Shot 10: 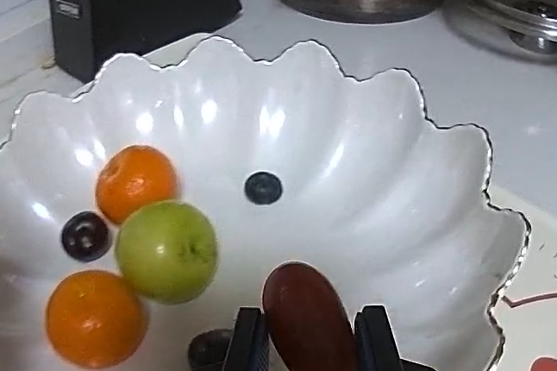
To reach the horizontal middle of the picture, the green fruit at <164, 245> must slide right.
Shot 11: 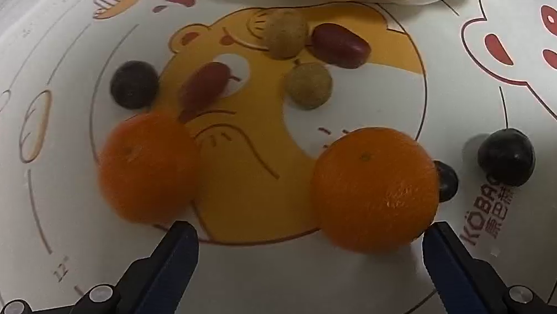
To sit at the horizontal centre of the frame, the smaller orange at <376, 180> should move left.
